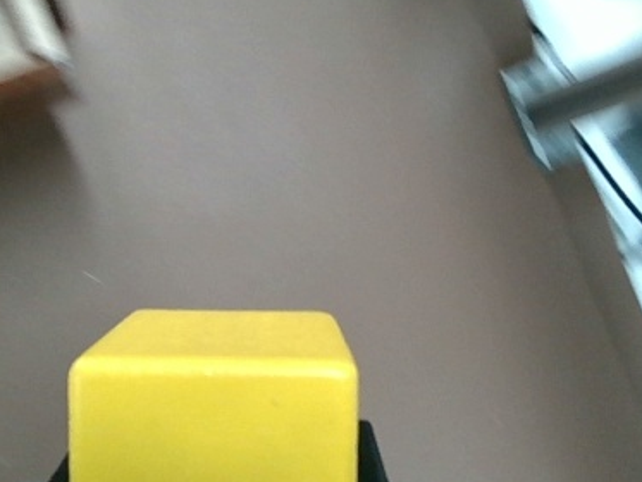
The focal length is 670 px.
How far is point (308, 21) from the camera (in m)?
0.54
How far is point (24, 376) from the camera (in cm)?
47.9
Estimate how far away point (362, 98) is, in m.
0.54
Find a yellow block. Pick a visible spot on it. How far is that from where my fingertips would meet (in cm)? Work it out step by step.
Where the fingertips would meet: at (234, 456), depth ≈ 16.4 cm
Yellow block: at (214, 419), depth ≈ 11.8 cm
Forward = object depth - fingertip depth = 11.8 - 16.4 = -4.6 cm
Right of the fingertips ≈ -0.1 cm
Down from the fingertips ≈ -2.3 cm
Straight-line distance = √(forward² + right² + down²) = √((-4.6)² + (-0.1)² + (-2.3)²) = 5.1 cm
